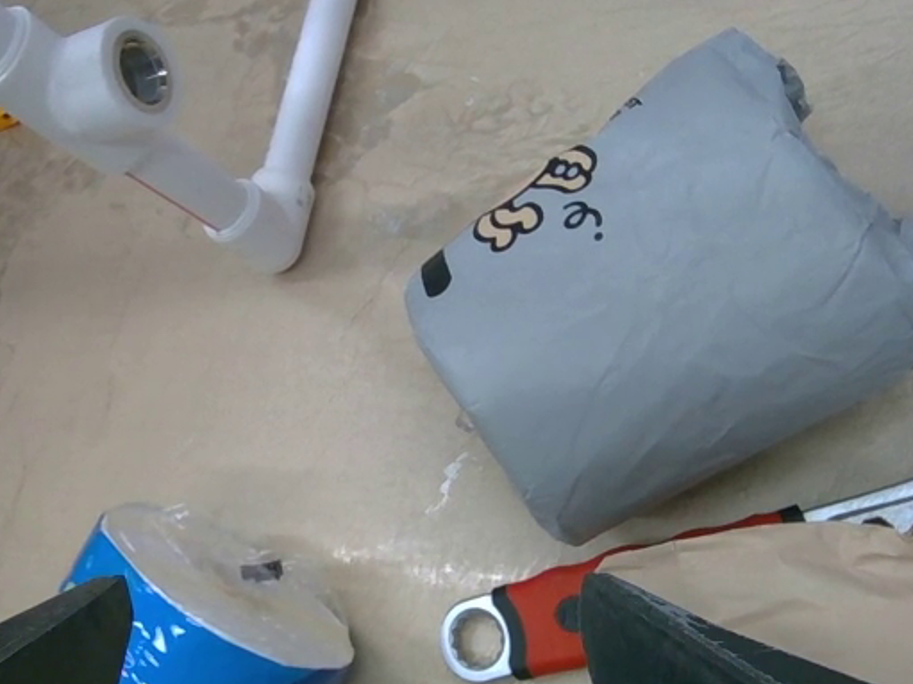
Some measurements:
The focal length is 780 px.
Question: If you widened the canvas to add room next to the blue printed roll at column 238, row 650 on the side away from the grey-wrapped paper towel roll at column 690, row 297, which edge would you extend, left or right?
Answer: left

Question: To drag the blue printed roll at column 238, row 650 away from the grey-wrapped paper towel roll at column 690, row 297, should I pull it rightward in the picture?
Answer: no

